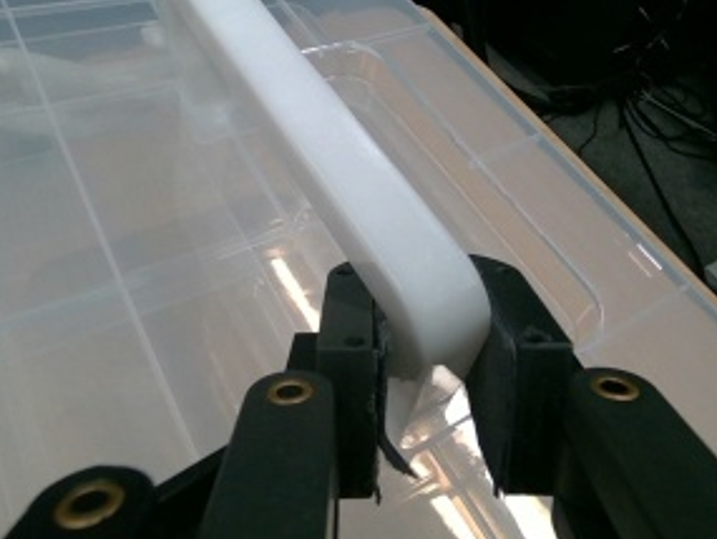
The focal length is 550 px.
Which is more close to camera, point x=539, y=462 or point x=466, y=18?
point x=539, y=462

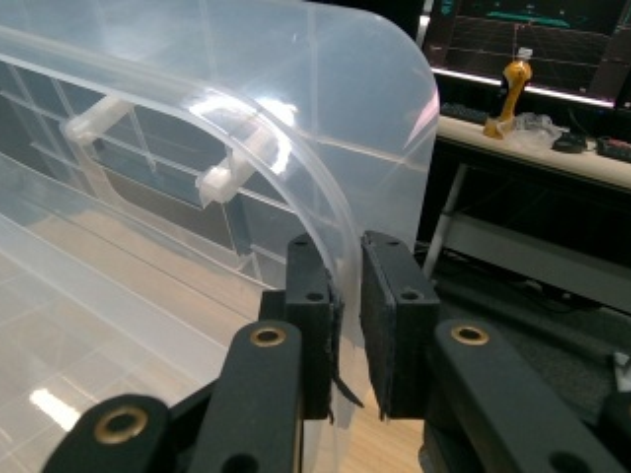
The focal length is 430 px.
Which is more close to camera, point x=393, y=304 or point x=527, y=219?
point x=393, y=304

